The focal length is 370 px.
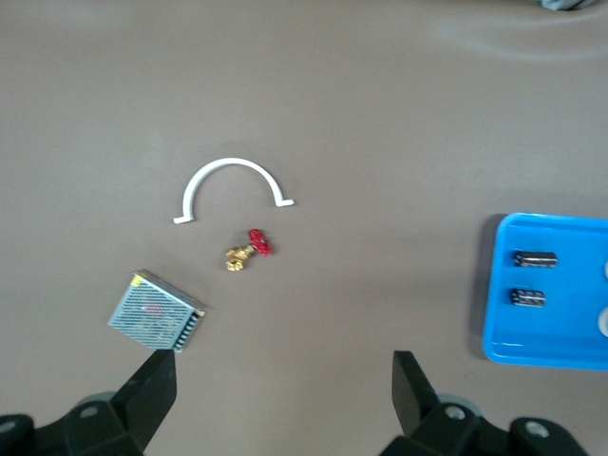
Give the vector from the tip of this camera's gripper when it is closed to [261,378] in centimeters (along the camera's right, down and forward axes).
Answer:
(-7.1, 20.1, 49.7)

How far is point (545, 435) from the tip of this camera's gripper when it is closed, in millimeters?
101

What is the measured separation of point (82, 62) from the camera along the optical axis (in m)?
0.608

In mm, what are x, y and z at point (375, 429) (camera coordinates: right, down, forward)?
(127, 364, 674)

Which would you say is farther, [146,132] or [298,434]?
[298,434]

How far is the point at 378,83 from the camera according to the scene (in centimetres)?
62.2

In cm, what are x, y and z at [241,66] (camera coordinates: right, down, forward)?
(-10.9, -27.7, 61.5)

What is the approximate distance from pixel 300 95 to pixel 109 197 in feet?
1.212

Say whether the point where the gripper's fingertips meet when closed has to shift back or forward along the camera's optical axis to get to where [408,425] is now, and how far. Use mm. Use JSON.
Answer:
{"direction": "back", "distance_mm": 41}

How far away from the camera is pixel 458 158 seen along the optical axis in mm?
636

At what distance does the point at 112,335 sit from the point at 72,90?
425 mm

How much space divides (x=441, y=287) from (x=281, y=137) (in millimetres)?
385

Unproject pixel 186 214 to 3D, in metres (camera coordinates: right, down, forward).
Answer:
(-0.202, -0.030, 0.616)

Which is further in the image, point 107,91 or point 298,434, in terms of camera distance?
point 298,434

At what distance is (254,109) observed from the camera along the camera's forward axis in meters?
0.621

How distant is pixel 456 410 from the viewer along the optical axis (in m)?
0.105

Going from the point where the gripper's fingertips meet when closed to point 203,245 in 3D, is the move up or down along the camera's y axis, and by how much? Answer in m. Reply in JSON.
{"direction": "up", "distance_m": 0.039}

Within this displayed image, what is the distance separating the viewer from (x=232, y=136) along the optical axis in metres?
0.624

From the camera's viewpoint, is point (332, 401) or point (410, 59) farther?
point (332, 401)

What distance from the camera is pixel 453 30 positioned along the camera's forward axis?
619 mm

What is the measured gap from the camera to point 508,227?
64.6 cm

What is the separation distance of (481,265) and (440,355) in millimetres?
179

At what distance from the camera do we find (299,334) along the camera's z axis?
65.5cm

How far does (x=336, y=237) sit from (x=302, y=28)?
1.174 ft

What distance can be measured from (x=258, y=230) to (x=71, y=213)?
0.323 meters
